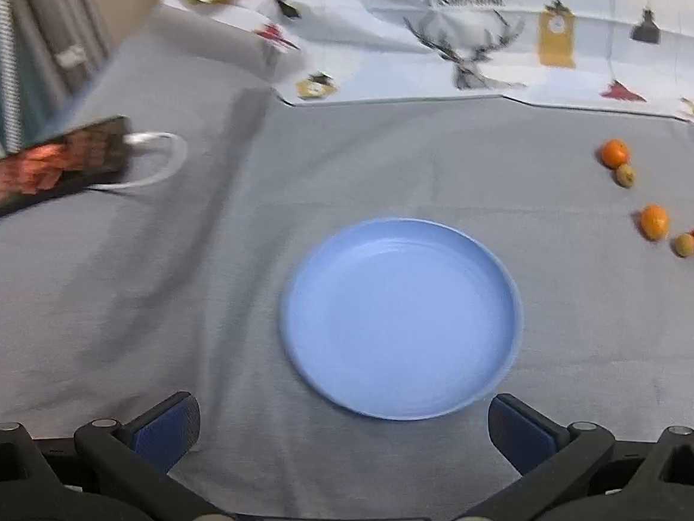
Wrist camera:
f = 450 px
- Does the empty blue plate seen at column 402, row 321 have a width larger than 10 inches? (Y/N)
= N
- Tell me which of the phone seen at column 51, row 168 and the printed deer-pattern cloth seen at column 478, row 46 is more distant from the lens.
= printed deer-pattern cloth
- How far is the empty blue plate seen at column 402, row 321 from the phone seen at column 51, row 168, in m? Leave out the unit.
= 0.316
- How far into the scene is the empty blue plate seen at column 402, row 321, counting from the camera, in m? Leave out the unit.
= 0.370
